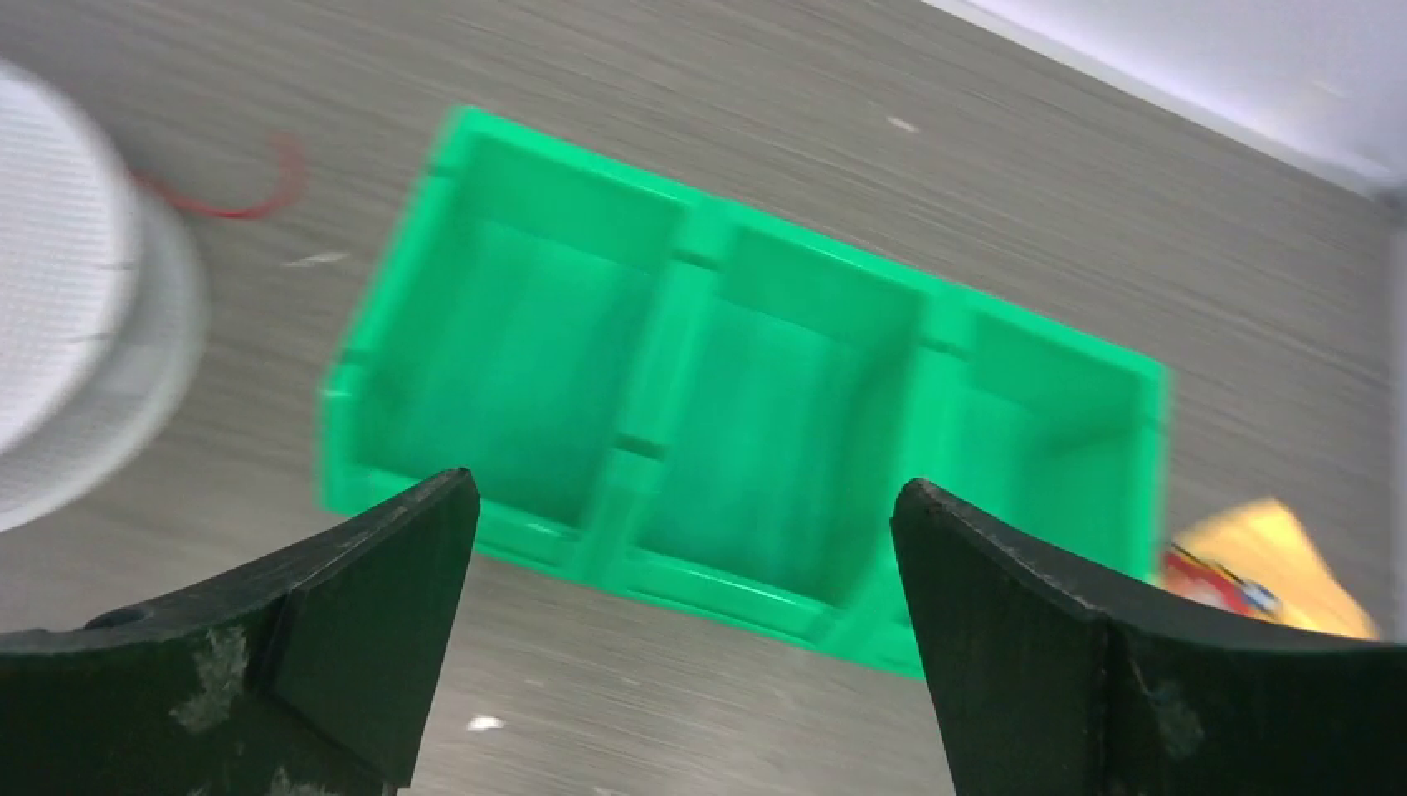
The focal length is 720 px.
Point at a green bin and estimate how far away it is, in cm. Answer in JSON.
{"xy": [747, 417], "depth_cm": 38.3}
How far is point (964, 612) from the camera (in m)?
0.111
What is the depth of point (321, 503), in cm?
29.8
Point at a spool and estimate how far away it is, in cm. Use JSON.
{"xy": [67, 299], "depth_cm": 26.8}
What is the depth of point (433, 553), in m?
0.129
